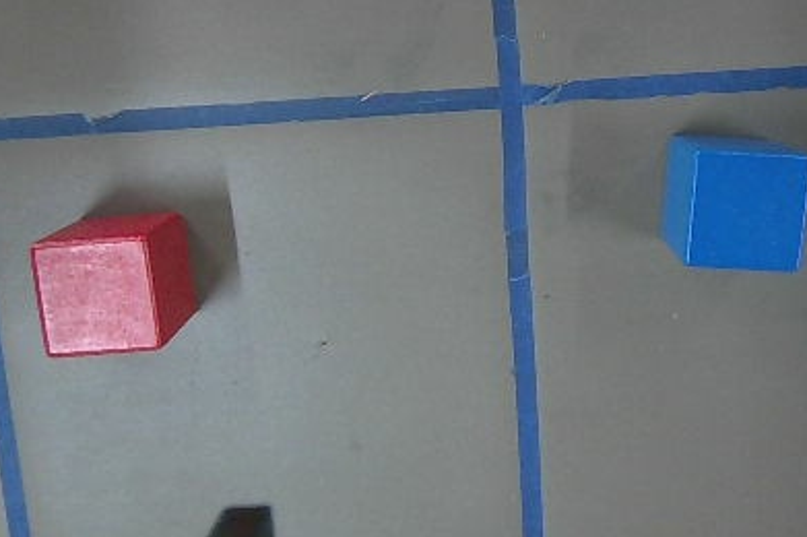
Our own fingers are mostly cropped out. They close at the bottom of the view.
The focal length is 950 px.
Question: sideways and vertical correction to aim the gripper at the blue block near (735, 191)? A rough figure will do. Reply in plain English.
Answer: I'd say 87 millimetres to the right and 31 millimetres up.

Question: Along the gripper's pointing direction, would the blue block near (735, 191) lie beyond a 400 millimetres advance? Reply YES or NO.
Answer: NO

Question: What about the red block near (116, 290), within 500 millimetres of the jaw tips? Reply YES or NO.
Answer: YES

